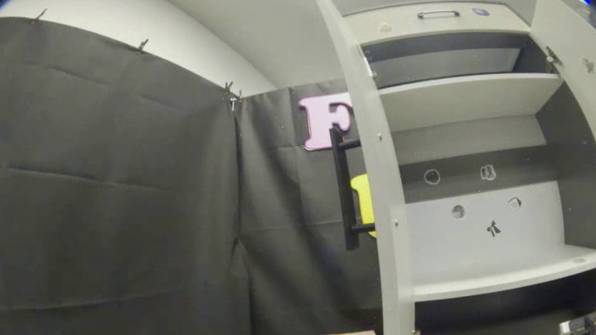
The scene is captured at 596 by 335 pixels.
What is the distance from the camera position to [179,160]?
38.93 inches

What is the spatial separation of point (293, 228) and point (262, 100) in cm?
78.1

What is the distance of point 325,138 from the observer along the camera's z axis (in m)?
1.192

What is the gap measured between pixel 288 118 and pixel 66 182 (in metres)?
1.001

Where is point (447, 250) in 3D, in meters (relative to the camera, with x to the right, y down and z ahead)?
(0.411, 0.235, 0.605)

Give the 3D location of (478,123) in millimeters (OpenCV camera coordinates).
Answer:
(520, -173, 634)

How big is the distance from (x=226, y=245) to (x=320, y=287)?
44.1 centimetres

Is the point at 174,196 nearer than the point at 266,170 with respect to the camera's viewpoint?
Yes

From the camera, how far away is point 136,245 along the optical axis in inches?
27.72

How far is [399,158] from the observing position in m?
0.743

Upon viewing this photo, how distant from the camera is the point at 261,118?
4.364 feet

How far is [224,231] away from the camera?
106.0 cm

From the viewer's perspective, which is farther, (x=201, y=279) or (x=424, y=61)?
(x=201, y=279)

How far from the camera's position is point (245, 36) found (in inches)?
94.34

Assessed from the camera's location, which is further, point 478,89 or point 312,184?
point 312,184

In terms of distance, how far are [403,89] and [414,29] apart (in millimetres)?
202

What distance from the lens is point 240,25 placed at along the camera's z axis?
87.42 inches
